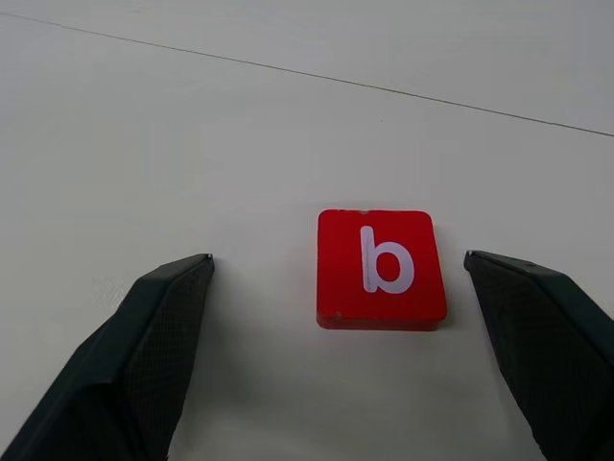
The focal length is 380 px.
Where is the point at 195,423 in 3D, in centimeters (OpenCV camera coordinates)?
(-2.4, 4.4, 8.5)

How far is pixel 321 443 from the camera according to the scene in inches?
3.33

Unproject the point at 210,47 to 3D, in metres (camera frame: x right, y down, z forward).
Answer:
(-0.042, -0.084, 0.172)

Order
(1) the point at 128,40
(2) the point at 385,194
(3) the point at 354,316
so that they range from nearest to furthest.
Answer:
(3) the point at 354,316 → (2) the point at 385,194 → (1) the point at 128,40

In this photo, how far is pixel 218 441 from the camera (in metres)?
0.083

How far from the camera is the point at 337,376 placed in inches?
3.68

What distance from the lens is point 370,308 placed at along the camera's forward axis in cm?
9.1

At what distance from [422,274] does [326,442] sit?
1.80 inches

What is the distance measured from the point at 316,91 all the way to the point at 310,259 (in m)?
0.078

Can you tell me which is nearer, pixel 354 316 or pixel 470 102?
pixel 354 316

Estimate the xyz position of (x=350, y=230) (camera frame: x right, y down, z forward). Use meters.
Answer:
(0.013, 0.000, 0.102)

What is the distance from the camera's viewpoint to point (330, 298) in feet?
0.302

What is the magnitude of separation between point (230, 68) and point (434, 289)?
0.415 ft

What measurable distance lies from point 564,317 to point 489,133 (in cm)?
9.6

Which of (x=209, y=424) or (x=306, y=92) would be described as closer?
(x=209, y=424)

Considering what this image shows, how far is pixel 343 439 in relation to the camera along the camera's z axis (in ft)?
0.279

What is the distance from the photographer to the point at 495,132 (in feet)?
0.468

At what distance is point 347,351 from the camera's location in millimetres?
97

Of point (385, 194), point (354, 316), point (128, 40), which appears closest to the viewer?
point (354, 316)

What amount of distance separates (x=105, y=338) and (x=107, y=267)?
0.053m

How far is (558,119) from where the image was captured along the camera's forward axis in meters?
0.148
